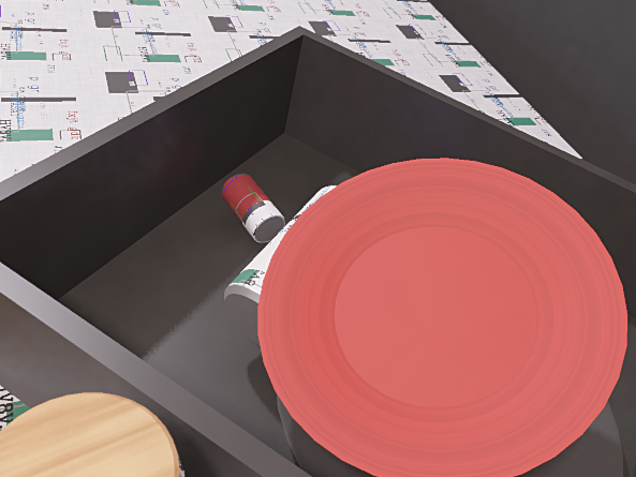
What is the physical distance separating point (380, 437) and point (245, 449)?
88 mm

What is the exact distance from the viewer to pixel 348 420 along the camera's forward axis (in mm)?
330

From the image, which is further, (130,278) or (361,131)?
(361,131)

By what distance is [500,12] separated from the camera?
3.317 feet

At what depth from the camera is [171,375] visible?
41.7 cm

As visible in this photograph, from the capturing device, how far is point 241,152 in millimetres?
592

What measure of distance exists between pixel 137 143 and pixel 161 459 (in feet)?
0.87

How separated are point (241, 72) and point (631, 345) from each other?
429 mm

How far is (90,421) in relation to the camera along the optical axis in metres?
0.24

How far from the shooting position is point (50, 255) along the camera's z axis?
41.1cm

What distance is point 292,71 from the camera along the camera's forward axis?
1.968 feet

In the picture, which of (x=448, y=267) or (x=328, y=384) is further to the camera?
(x=448, y=267)

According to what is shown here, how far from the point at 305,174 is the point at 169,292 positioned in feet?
0.69

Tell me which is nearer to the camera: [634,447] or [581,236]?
[581,236]

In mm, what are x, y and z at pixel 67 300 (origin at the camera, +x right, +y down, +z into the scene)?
(-190, 47, 445)

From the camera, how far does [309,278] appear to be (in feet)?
1.27

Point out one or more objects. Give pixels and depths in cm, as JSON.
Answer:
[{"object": "plate", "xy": [442, 323], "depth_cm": 36.2}, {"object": "battery", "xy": [252, 208], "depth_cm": 51.6}]

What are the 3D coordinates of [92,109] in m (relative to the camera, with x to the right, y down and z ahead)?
(-0.238, -0.136, 0.624)
